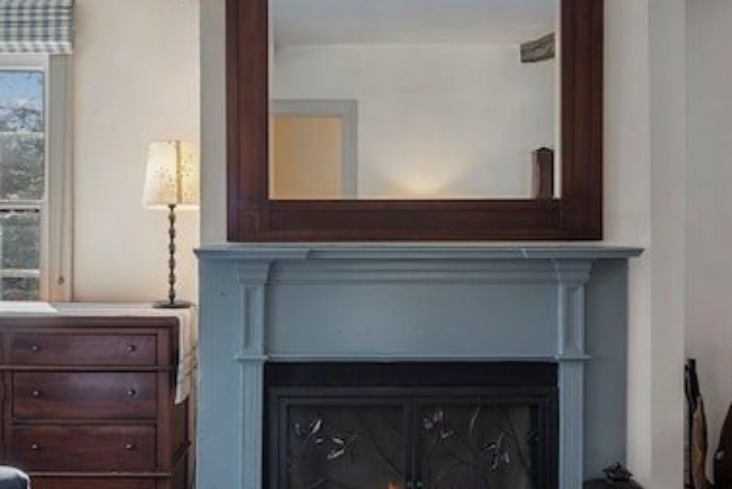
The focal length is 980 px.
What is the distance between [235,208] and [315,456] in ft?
2.94

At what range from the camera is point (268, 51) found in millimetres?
3381

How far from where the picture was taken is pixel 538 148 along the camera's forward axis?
3439mm

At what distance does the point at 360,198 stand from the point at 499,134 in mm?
529

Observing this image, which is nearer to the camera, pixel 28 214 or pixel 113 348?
pixel 113 348

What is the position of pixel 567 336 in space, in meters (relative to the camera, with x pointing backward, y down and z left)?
(-3.37, 0.32, -0.69)

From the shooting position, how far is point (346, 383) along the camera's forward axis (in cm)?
335

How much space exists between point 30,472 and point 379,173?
5.39ft

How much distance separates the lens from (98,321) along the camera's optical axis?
3.43 m

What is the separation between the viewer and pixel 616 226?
3.44 meters

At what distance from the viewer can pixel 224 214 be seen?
11.1 feet

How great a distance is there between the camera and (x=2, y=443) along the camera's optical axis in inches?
135

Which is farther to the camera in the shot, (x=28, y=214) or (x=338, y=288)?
(x=28, y=214)

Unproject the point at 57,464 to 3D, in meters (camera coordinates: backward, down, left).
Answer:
(-3.44, 0.79, 1.11)

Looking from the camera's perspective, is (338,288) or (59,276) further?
(59,276)

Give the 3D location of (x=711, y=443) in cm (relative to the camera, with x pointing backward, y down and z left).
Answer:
(-413, 84, -145)

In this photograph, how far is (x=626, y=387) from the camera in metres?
3.43

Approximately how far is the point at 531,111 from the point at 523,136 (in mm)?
90

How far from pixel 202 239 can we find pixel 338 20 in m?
0.88

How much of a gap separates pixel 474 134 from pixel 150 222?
1440 millimetres

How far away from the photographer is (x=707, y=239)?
415cm
